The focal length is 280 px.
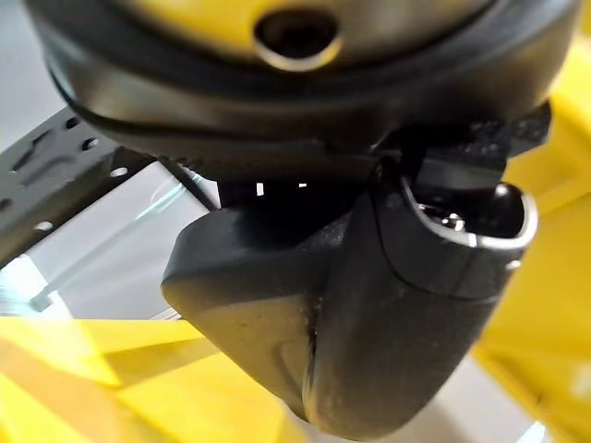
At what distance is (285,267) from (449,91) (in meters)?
0.051

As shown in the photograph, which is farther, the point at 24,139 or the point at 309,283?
the point at 24,139

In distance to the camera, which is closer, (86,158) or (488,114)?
(488,114)

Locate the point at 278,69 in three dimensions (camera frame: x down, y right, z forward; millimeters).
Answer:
(-26, -5, 45)

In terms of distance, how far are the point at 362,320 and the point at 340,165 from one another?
3.4cm

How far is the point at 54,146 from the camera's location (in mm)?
181

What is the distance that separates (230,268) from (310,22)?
59 millimetres

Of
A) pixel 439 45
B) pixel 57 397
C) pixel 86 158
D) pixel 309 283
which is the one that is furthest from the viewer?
pixel 86 158

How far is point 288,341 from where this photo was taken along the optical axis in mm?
86

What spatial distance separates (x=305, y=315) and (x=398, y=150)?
49 mm

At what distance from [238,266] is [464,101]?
6.3 centimetres

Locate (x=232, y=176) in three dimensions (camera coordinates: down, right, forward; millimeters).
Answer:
(-15, -20, 73)

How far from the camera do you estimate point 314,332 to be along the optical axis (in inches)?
3.17

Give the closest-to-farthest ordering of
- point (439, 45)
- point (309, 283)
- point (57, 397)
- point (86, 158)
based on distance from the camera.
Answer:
point (439, 45)
point (309, 283)
point (57, 397)
point (86, 158)

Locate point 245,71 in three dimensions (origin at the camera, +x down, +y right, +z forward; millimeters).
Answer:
(-26, -10, 45)

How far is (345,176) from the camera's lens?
0.214 ft

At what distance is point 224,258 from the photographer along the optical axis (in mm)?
80

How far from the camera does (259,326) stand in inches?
3.28

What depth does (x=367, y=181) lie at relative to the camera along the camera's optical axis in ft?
0.199

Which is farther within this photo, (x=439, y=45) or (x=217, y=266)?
(x=217, y=266)

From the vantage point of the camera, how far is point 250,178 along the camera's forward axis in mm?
73

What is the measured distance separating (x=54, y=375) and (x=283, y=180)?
131 mm

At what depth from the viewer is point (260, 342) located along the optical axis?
0.088m
